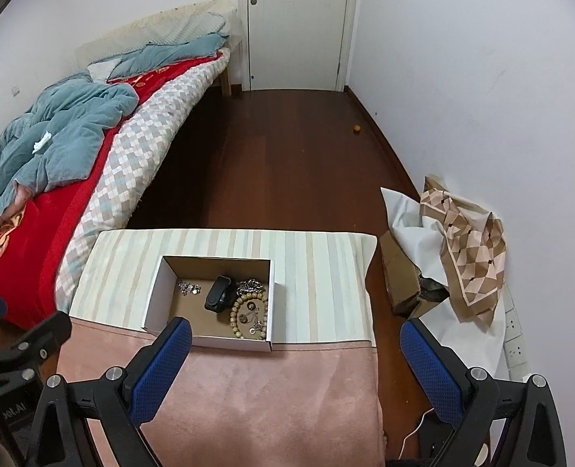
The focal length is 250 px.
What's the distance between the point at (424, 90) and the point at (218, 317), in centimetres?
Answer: approximately 121.0 cm
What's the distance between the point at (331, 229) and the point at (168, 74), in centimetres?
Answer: approximately 119.6 cm
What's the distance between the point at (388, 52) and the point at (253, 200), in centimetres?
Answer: approximately 122.5 cm
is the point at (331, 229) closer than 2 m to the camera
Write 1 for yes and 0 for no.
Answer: 1
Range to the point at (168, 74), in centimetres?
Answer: approximately 105.8 cm
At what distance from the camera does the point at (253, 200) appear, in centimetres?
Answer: approximately 115.1 cm
